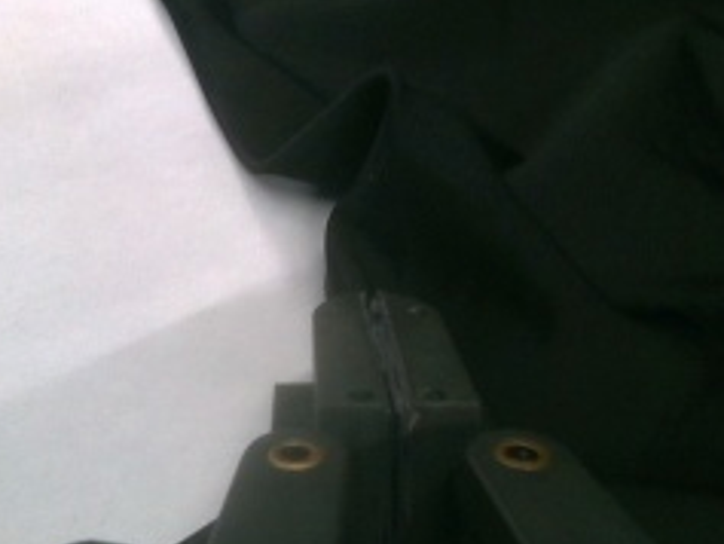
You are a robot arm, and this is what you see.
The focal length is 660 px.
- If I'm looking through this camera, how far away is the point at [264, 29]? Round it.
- 13 cm
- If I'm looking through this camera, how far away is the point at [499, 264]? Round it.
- 12 cm
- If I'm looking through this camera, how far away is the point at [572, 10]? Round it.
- 18 cm
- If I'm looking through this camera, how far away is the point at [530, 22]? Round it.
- 17 cm
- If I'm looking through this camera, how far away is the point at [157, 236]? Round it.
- 12 cm
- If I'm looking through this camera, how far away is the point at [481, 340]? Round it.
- 11 cm
